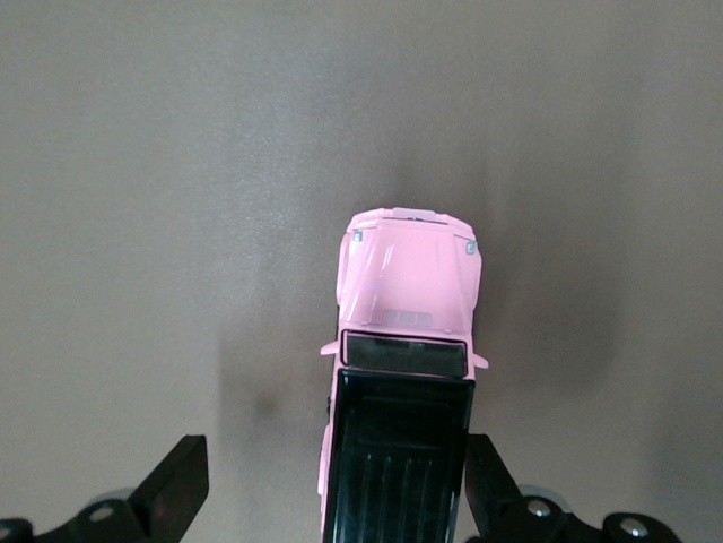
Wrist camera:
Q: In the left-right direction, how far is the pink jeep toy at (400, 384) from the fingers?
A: Roughly 2 cm to the right.
